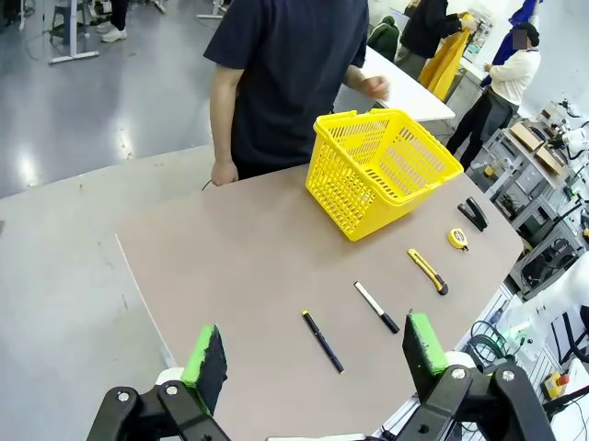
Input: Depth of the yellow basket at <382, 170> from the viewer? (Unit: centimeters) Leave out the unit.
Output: 94.8
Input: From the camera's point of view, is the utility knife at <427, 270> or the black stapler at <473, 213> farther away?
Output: black stapler
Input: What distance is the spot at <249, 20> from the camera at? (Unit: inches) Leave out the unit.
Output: 26.4
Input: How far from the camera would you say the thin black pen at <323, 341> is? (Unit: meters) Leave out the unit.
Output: 0.577
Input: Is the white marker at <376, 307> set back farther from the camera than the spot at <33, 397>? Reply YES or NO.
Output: NO
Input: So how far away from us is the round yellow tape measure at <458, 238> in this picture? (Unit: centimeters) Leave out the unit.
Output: 88.0
